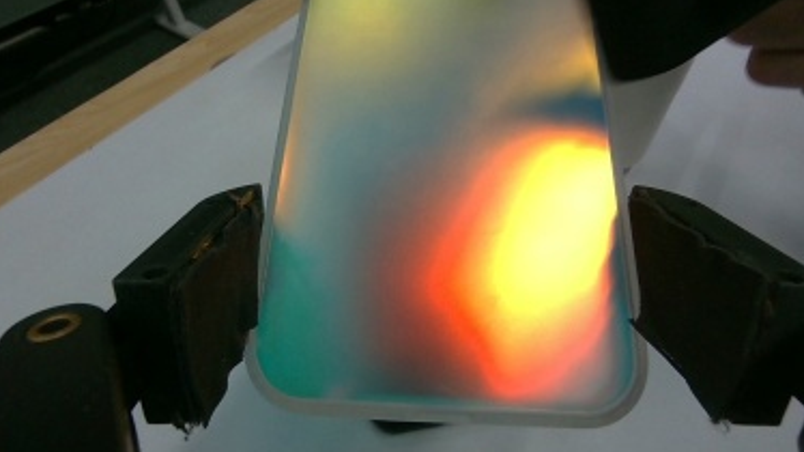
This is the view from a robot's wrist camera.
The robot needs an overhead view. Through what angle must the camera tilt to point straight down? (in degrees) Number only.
37
